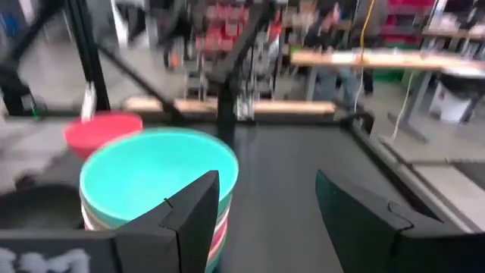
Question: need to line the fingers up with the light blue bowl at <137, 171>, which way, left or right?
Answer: left

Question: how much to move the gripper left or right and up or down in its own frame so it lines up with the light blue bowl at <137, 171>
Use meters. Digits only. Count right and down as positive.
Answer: (-0.135, 0.080)

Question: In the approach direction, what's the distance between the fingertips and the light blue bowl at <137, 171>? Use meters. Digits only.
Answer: 0.155

